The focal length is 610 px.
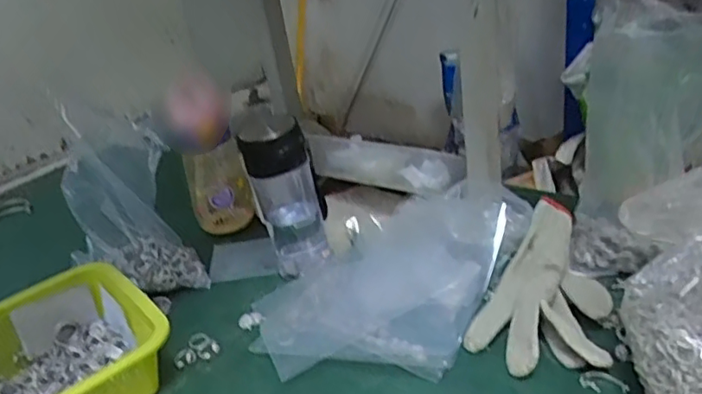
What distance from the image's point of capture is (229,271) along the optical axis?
782 mm

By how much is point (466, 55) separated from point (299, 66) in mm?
2115

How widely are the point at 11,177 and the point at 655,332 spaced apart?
6.403 feet

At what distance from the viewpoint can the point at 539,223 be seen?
0.625m

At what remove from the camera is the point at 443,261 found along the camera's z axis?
62.3 cm

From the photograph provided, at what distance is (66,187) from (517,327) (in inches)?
19.56

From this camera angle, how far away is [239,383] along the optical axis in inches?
22.22

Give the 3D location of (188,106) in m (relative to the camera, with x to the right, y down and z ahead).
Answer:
(-0.197, -0.110, 0.737)

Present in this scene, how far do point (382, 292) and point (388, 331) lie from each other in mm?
56

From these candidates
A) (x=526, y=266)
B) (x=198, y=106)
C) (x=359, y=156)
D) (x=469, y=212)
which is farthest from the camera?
(x=359, y=156)

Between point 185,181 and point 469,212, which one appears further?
point 185,181

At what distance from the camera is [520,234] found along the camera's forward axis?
0.623 metres

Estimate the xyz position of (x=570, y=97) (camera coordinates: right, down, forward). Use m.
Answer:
(0.664, -0.303, 1.835)

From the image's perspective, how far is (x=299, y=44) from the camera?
2.682 metres

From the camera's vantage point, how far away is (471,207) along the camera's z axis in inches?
26.43

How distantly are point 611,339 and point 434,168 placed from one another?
0.338 metres

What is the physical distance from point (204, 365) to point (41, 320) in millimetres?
176

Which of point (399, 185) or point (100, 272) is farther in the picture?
point (399, 185)

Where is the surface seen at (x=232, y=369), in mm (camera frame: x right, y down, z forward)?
(-115, 166, 585)

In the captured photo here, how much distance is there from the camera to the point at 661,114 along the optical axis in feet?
1.941

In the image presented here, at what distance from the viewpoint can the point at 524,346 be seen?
0.527 m

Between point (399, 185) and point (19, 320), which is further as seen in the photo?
point (399, 185)

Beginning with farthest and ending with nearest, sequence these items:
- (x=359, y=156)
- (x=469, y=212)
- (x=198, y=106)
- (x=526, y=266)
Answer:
(x=359, y=156) → (x=198, y=106) → (x=469, y=212) → (x=526, y=266)
